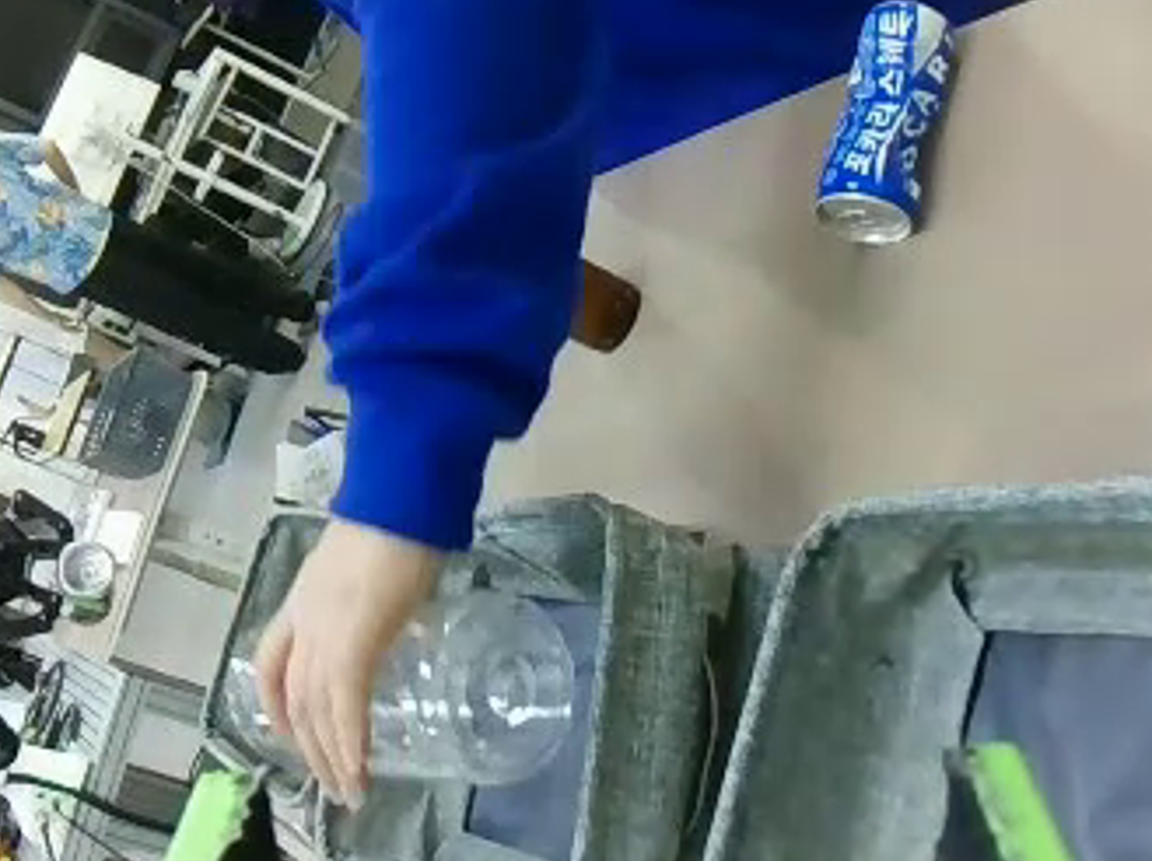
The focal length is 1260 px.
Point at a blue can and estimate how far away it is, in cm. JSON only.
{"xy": [908, 47], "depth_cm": 63.7}
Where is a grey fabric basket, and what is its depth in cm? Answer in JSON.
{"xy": [891, 670], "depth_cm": 51.3}
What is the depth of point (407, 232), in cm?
54.9
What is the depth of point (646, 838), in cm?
55.1
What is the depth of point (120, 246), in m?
4.272
